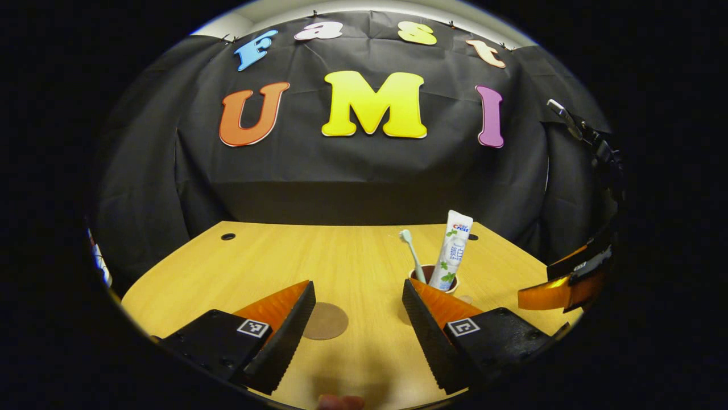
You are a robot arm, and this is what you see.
The image puts the spot at <318, 320> at a depth of 21.5 cm.
The real-world distance between the spot at <377, 138> and the spot at <416, 129> is approximately 13.7 cm.
Relative to the camera, the spot at <463, 157> sits at a depth of 55.7 cm.
Between the spot at <344, 121> and the spot at <308, 263>, the distance is 48.4 cm.
The distance between the lens and the spot at <308, 263> is 36.4 cm.
Between the spot at <416, 129> and the spot at <284, 293>, the one more in the foreground is the spot at <284, 293>.
The estimated depth of the spot at <344, 121> from the camera is 52.1 cm.
